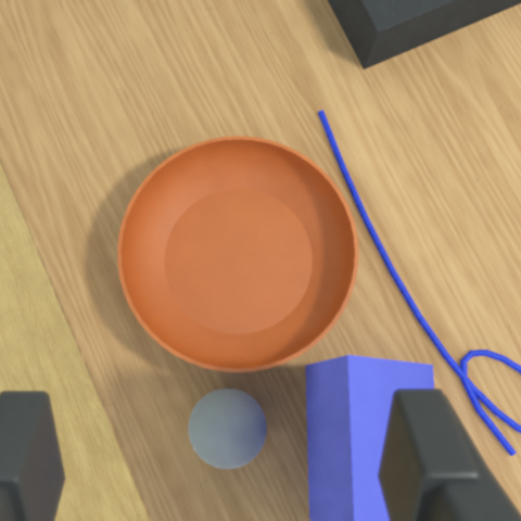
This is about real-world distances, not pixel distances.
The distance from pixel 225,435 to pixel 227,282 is 94 mm.
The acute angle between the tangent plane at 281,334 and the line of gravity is 56°.
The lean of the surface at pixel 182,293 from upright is 90°.
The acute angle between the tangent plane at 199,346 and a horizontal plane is 44°.
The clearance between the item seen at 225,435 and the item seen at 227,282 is 10 mm.
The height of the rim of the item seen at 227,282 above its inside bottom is 29 mm.
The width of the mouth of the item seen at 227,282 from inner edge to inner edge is 131 mm.
